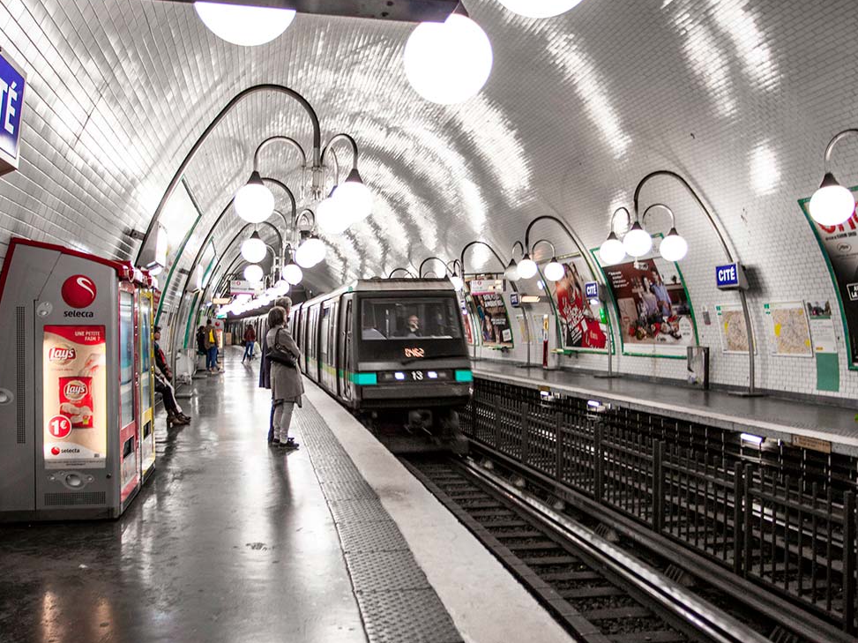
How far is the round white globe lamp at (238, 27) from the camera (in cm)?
244.3
